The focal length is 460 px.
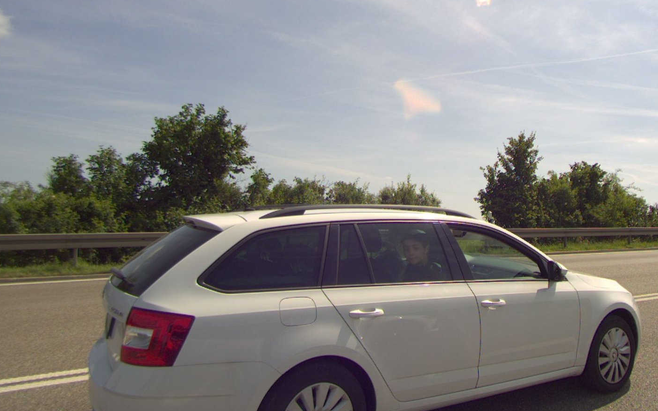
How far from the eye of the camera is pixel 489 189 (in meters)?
20.1

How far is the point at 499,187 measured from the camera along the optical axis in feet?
66.9

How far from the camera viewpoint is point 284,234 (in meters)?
2.70

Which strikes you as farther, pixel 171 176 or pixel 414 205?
pixel 414 205

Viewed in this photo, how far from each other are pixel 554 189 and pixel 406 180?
8181 mm

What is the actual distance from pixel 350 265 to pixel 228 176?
39.2ft

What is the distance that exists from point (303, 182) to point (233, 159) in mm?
2427

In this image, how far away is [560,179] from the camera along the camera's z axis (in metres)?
21.7

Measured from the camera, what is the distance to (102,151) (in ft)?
46.2

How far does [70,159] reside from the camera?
45.4 feet

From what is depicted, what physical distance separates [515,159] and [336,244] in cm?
1826

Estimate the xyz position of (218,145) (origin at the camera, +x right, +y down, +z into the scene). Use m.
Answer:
(-3.49, -1.81, 14.99)

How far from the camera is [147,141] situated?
48.9ft

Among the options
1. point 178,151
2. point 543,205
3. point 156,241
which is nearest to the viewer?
point 156,241

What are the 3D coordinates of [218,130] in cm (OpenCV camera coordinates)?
(-342, -226, 1478)

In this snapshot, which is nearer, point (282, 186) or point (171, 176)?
point (171, 176)

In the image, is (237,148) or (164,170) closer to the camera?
(164,170)

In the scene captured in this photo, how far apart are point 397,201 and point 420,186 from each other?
144 centimetres

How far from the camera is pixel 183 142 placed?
1507cm

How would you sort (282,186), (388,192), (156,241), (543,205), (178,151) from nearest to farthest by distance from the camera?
(156,241)
(178,151)
(282,186)
(388,192)
(543,205)

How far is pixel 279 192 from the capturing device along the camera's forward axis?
15594 millimetres

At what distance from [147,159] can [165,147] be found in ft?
2.55

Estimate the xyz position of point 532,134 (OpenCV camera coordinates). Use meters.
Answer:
(9.34, -3.14, 20.38)
